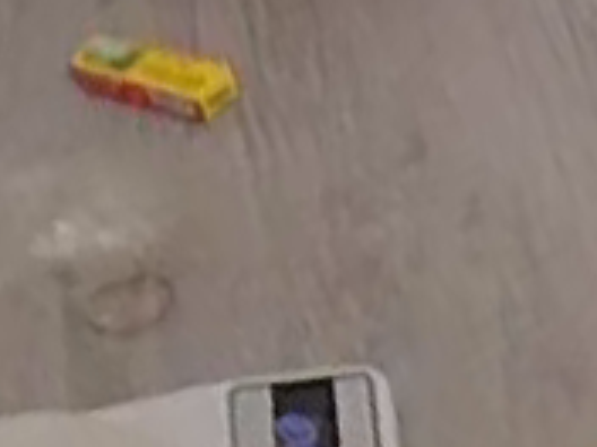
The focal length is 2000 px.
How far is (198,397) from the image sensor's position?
80.5 cm

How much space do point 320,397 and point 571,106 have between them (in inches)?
9.48

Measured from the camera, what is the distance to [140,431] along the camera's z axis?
79.1 cm

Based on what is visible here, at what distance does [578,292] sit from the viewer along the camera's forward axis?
84.2 centimetres

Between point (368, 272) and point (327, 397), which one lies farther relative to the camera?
point (368, 272)

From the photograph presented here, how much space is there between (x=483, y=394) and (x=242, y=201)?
0.604 feet

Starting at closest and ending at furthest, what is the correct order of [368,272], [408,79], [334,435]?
[334,435]
[368,272]
[408,79]

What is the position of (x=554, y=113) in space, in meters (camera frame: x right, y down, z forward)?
(0.122, -0.053, 0.952)

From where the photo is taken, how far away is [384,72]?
40.70 inches

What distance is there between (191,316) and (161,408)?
7.2 cm

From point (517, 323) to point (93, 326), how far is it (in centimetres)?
18.4

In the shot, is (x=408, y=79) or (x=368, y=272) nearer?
(x=368, y=272)

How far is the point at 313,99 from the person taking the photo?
3.315 feet

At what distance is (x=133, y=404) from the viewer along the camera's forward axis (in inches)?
31.97

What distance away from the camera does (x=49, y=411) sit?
81.6 centimetres

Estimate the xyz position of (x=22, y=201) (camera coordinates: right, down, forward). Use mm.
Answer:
(-128, -10, 936)

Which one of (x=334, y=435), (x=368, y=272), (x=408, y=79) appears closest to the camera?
(x=334, y=435)

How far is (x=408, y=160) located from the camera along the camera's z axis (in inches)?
37.42

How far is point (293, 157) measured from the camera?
962 mm

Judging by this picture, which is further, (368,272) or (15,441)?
(368,272)

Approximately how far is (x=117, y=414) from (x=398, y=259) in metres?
0.156

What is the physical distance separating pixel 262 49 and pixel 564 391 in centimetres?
31.2

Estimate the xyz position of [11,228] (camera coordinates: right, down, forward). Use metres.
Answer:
(-0.131, 0.003, 0.927)
